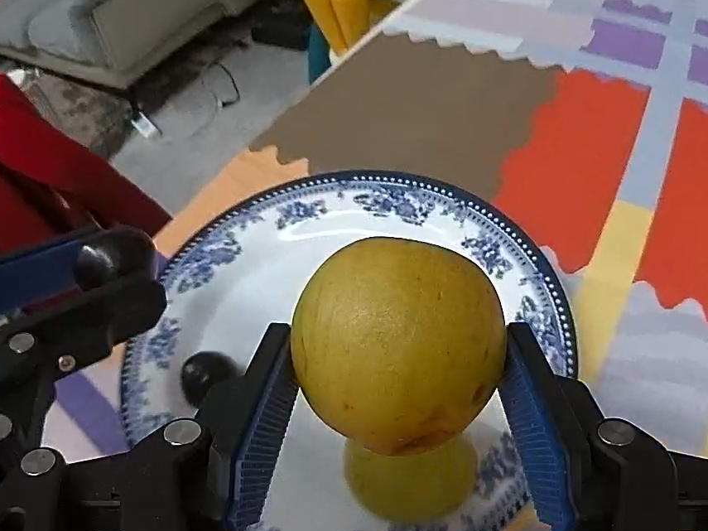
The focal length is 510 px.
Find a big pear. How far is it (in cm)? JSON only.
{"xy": [398, 344], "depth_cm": 9.7}
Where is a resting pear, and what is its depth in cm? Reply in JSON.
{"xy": [406, 485], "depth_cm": 15.2}
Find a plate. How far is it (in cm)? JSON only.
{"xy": [522, 257], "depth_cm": 24.3}
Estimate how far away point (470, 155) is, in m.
0.32
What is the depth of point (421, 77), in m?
0.38
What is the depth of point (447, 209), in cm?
27.0
